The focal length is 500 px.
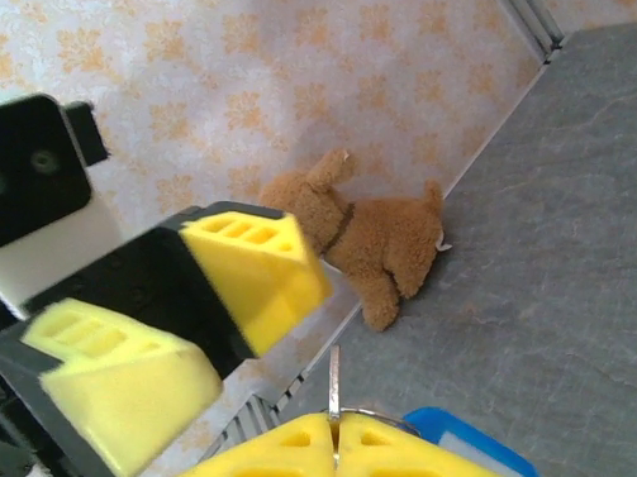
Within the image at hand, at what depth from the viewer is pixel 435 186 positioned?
2.065ft

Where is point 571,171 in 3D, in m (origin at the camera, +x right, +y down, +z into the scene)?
(0.289, -0.077, 0.553)

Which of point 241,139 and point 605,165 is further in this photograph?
point 241,139

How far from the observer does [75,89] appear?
59.3 cm

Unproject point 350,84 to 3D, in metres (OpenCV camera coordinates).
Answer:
(0.045, -0.218, 0.703)

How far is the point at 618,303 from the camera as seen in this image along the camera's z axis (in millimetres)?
416

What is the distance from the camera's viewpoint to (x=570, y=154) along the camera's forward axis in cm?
56.8

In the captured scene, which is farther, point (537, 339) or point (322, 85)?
point (322, 85)

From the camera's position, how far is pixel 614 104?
0.565 m

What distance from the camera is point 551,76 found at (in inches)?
27.19

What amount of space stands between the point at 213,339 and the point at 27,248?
0.075 m

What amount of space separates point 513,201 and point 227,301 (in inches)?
19.42

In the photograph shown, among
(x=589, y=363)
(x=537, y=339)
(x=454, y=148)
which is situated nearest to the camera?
(x=589, y=363)

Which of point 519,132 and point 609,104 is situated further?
point 519,132

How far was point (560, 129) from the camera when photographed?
608 millimetres

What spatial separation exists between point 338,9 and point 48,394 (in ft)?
2.154

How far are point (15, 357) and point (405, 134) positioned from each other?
0.683 meters

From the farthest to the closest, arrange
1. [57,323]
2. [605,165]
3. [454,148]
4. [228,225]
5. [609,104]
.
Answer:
1. [454,148]
2. [609,104]
3. [605,165]
4. [228,225]
5. [57,323]

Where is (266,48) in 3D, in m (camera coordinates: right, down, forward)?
(-0.067, -0.247, 0.653)

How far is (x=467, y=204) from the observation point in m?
0.659

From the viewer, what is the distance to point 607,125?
0.552 m

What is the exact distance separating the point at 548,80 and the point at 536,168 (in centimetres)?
17.6

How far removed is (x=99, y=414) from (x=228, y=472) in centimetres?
6.3
